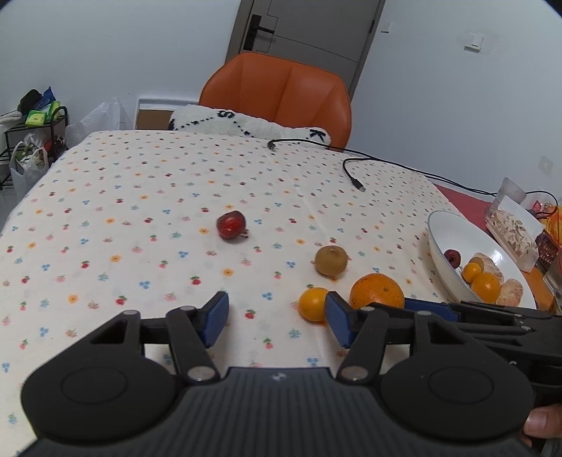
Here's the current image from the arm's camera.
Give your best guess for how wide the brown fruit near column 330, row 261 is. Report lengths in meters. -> Close to 0.027 meters.
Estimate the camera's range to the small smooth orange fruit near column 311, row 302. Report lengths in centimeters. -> Close to 17.3 centimeters.
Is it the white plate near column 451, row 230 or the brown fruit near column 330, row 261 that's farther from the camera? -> The white plate, it's more distant.
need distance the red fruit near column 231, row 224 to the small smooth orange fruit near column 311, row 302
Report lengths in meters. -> About 0.090 meters, straight-line.
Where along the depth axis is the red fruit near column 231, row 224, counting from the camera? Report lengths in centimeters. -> Approximately 21.2 centimeters.
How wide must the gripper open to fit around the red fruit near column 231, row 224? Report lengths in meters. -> My estimate is 0.024 meters.
